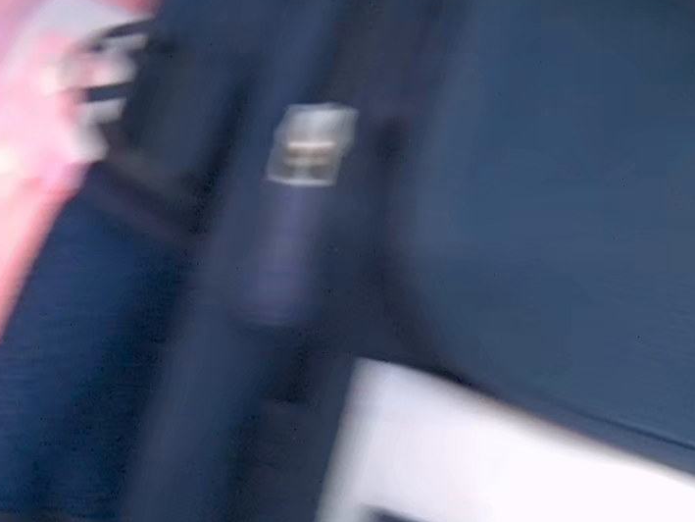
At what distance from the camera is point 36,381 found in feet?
0.450

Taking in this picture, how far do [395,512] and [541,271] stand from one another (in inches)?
2.20

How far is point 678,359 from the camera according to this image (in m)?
0.135

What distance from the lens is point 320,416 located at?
14.7 cm

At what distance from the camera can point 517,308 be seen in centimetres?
13.8

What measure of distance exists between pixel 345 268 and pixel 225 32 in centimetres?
5.8

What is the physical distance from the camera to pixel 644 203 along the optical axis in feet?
0.462

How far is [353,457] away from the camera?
0.144 metres

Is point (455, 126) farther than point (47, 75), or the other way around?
point (47, 75)

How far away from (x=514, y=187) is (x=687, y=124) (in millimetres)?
35

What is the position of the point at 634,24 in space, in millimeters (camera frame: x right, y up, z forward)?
(55, 43, 147)

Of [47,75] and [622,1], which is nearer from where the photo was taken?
[622,1]

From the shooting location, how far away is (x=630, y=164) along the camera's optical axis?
5.59 inches

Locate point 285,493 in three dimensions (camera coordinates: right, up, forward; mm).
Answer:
(-14, -49, 143)

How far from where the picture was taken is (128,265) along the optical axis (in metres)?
0.145

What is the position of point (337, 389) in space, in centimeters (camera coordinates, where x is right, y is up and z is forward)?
(-0.3, -2.8, 14.8)

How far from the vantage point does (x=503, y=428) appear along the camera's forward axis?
14.3 cm

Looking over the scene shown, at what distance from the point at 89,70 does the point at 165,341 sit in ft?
0.353

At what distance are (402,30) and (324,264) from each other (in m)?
0.049
